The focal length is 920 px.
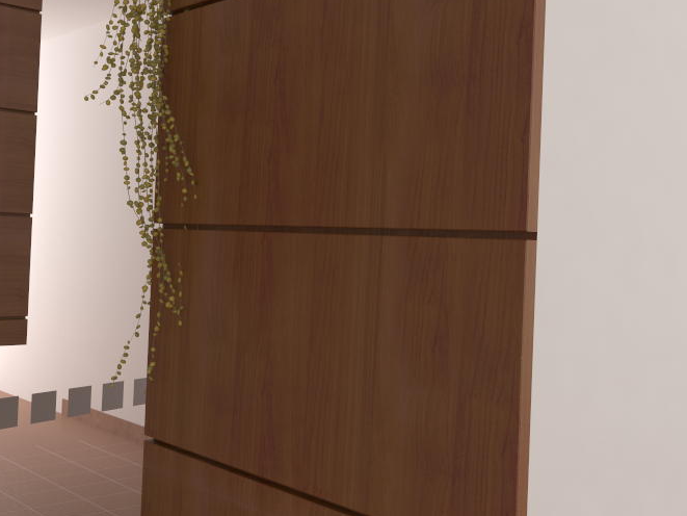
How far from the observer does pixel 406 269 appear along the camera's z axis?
1.24m

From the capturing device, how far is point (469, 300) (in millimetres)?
1157

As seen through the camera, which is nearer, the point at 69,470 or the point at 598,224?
the point at 598,224

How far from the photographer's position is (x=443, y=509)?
1185 millimetres

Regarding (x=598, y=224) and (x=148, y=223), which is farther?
(x=148, y=223)

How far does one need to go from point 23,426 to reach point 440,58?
5.13m

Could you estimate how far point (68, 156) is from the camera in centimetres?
618

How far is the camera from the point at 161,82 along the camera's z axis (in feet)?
5.73

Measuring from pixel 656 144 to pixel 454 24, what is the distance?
34 cm

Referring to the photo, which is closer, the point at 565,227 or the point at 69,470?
the point at 565,227

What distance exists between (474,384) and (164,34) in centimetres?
98

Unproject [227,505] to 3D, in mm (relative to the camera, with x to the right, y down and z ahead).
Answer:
(-192, 410, 1563)

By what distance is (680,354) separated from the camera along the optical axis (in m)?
1.33

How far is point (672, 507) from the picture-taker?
1.33 metres

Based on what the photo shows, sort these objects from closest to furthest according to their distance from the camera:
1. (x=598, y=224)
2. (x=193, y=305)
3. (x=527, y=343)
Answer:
(x=527, y=343) → (x=598, y=224) → (x=193, y=305)

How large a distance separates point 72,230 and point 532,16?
17.7ft

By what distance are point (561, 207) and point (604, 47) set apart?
228 mm

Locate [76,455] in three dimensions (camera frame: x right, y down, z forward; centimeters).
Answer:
(-141, 104, 502)

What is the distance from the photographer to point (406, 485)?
48.7 inches

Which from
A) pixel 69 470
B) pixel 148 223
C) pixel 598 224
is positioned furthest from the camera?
pixel 148 223

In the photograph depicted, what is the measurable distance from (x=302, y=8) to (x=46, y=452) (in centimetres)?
419

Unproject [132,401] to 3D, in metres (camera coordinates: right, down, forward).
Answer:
(-1.21, 0.82, 5.43)

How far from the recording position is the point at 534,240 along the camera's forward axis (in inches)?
43.2
